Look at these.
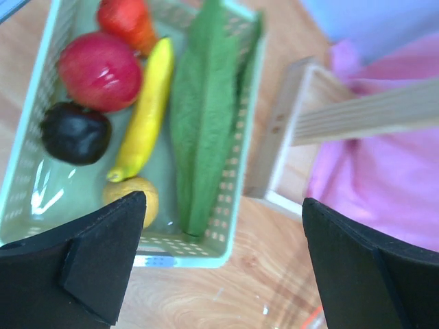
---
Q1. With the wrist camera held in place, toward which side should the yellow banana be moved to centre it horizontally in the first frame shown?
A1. right

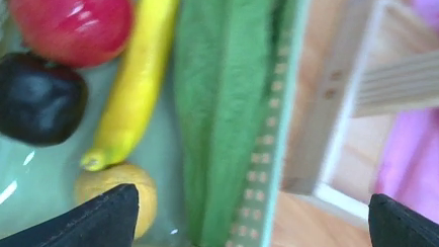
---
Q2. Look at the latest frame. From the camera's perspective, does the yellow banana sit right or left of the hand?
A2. left

